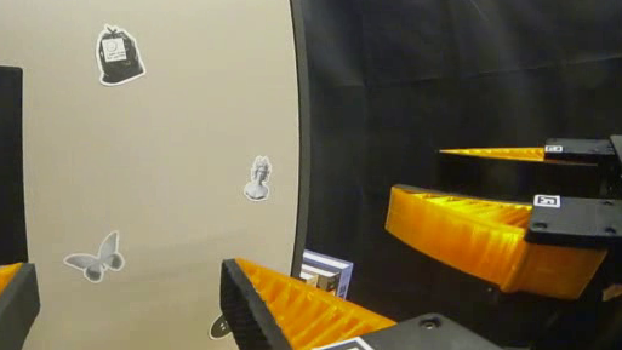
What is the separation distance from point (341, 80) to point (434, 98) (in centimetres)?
37.0

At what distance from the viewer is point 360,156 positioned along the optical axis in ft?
4.65

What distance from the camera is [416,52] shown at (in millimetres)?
1216

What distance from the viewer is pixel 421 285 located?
1276 millimetres

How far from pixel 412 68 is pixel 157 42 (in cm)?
111.0

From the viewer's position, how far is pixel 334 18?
1.36 m

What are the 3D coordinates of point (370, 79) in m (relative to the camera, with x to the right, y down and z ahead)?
(0.224, -0.358, 1.340)

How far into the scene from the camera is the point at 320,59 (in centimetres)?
138.4

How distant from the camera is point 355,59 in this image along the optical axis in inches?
53.48

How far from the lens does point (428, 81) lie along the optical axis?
47.70 inches

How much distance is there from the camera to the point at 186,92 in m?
0.30

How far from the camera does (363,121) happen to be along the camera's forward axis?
1392mm

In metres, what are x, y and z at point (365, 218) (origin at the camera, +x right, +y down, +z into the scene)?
(0.210, 0.183, 1.432)

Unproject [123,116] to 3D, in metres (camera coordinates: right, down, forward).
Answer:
(-0.135, -0.046, 0.253)
